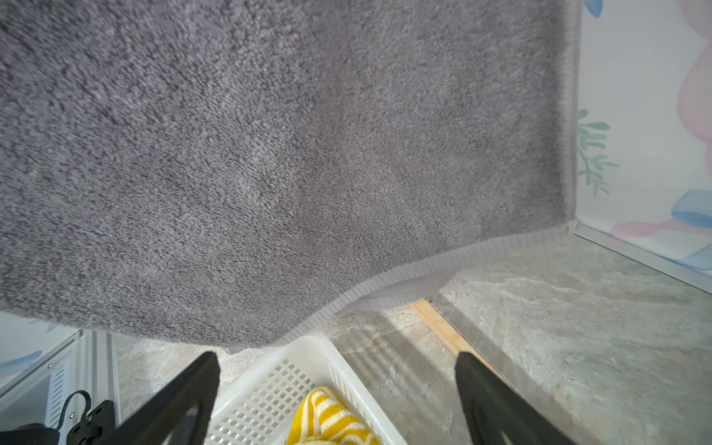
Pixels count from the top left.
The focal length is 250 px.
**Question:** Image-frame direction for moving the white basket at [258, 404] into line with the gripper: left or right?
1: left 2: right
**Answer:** 2

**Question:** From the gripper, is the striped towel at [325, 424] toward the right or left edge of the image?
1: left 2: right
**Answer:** 1

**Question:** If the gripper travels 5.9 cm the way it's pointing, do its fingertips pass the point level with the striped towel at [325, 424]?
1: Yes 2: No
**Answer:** 2

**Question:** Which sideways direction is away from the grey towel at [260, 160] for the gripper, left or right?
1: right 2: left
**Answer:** 1

